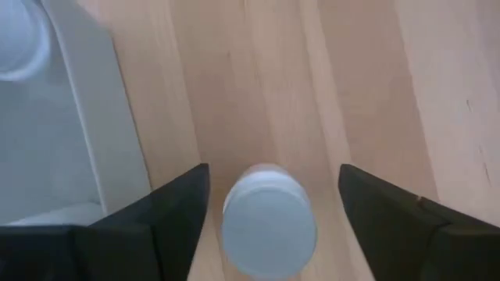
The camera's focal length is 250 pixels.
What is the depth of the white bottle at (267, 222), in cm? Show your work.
Physical size ~ 3.4 cm
Endpoints: (223, 222), (315, 222)
Size in the image = 315 - 223 = 92 px
Distance = focal length * physical size / size in the image = 250 * 3.4 / 92 = 9.2 cm
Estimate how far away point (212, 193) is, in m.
0.166
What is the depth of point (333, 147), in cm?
16.3
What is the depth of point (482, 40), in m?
0.159
